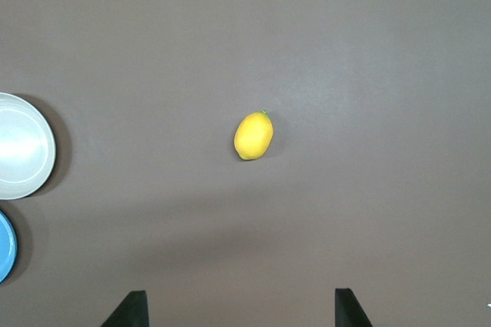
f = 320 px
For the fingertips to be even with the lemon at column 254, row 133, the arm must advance 39 centimetres.
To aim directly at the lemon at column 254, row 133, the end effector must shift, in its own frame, up.
